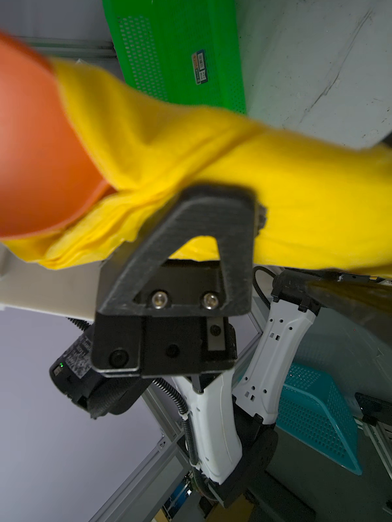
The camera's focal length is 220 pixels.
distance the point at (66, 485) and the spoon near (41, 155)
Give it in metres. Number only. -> 0.689
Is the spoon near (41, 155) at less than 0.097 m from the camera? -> Yes
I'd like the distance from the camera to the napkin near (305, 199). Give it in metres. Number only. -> 0.053
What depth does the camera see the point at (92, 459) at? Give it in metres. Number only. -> 0.508
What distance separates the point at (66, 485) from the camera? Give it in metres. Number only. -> 0.481
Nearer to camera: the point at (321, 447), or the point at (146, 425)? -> point at (146, 425)
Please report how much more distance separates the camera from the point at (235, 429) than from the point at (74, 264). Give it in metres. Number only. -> 0.254
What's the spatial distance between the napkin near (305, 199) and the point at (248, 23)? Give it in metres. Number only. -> 0.496
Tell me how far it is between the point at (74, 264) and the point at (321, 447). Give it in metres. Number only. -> 0.913
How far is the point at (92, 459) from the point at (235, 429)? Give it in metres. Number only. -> 0.378
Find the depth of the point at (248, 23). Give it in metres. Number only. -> 0.349
